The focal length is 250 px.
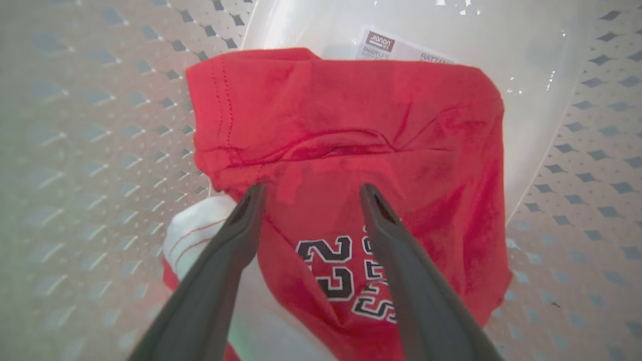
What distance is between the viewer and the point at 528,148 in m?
0.131

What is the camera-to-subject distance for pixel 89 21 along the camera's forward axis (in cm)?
7.8

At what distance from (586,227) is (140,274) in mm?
209

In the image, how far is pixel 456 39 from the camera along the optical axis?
0.140 meters

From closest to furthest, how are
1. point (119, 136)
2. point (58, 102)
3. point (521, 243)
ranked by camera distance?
point (58, 102), point (119, 136), point (521, 243)

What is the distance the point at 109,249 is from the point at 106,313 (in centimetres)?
2.7

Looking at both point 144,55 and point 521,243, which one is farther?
point 521,243

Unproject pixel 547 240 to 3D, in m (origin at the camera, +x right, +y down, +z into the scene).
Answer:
(0.109, 0.032, 0.113)

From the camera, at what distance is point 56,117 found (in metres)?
0.078

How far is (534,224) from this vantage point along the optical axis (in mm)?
121

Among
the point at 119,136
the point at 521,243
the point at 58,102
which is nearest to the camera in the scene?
the point at 58,102

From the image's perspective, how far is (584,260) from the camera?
0.097m

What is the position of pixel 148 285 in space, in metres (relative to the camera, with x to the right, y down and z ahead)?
(-0.087, 0.057, 0.121)

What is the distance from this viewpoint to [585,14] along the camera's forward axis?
111 millimetres

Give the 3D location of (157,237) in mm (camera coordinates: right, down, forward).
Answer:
(-91, 36, 135)

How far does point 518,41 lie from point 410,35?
2.29 inches

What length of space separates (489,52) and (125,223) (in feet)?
0.699

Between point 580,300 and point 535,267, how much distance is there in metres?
0.022

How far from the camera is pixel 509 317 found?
11.8 centimetres

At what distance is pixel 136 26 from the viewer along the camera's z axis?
94mm

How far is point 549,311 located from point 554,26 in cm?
14.1

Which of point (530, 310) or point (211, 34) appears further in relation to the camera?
point (211, 34)
